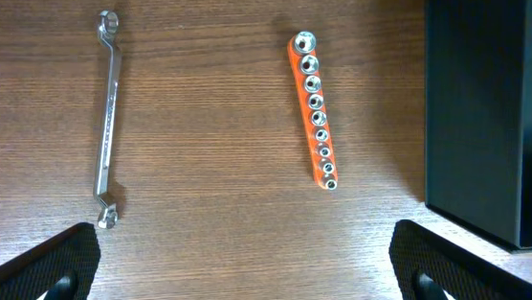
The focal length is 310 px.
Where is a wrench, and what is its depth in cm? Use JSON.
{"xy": [108, 17], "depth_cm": 22.6}
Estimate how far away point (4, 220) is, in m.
0.24
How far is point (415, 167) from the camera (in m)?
0.26
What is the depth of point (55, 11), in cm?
23.4
